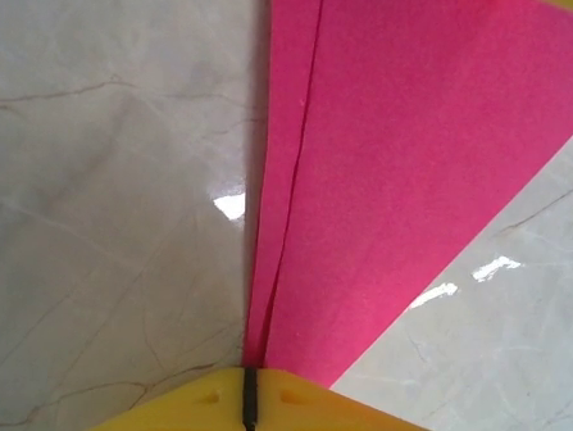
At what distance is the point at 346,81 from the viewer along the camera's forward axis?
0.077 meters

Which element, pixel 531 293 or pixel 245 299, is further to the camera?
pixel 531 293

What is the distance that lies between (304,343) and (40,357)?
0.150 feet

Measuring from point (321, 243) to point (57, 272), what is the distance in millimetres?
42

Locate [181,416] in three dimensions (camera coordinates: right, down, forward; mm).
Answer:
(-15, 29, 72)

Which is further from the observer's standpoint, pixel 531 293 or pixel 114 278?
pixel 531 293

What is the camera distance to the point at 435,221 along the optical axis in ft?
0.323

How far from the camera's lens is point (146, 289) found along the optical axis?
7.6 centimetres

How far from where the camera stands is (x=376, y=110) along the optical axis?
8.1cm

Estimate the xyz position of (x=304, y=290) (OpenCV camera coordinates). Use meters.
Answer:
(0.003, 0.013, 0.089)

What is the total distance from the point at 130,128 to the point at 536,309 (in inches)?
4.37

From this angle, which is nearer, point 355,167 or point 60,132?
point 60,132

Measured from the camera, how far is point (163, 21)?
2.44 inches

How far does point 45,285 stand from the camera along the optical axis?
0.222ft

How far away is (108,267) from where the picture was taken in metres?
0.071

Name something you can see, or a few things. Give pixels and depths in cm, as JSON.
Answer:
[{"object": "paper", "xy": [406, 154], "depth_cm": 8.8}]

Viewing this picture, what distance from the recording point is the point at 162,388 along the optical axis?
8.4cm

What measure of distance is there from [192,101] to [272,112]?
12 millimetres
